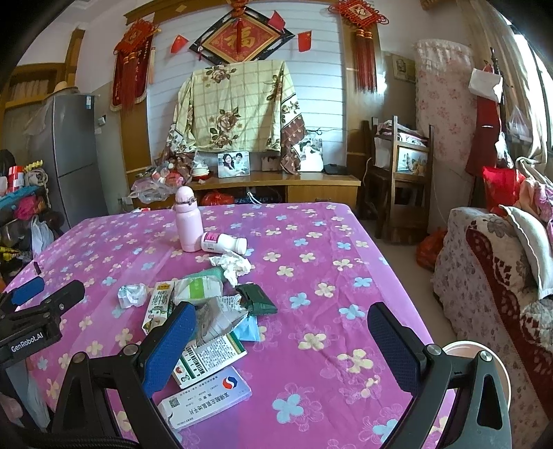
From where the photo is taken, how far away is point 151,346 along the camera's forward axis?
2.66 inches

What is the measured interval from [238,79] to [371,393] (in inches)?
71.53

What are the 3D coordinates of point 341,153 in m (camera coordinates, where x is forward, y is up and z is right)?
(1.637, 0.781, 0.536)

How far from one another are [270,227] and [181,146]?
1.268 meters

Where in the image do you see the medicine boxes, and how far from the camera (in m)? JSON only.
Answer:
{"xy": [207, 397], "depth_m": 0.196}

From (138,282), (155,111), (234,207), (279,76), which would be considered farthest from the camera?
(155,111)

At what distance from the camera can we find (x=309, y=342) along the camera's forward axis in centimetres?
29.0

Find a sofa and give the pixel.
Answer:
[500,276]

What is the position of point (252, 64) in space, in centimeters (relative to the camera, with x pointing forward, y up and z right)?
(116.9, 137.0, -19.7)

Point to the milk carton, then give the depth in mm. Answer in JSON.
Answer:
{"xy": [159, 305], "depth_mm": 305}

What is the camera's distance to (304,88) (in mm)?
1375

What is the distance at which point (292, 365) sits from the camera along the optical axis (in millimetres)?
257

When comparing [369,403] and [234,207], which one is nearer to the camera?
[369,403]

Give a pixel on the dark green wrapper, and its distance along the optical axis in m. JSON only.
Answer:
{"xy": [257, 298], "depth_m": 0.339}

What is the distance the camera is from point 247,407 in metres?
0.202

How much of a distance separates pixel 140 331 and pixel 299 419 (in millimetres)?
292

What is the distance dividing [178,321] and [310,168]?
1722 millimetres

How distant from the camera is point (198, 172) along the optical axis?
1.498 m

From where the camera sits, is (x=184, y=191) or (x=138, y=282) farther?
(x=184, y=191)

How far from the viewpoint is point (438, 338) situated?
2.230 ft

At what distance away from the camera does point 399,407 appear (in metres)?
0.177
